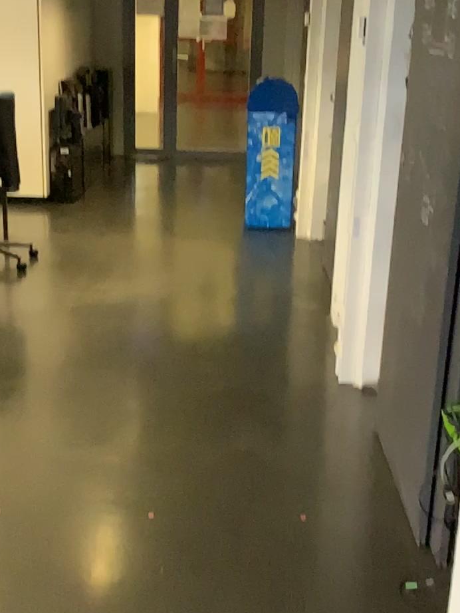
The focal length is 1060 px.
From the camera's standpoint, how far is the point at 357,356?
186 inches

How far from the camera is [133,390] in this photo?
4565mm

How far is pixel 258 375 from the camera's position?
4.82 meters

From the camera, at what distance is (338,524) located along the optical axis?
3.41 metres

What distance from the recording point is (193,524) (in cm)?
337

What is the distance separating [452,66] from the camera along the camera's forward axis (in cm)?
303

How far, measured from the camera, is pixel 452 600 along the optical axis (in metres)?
2.62
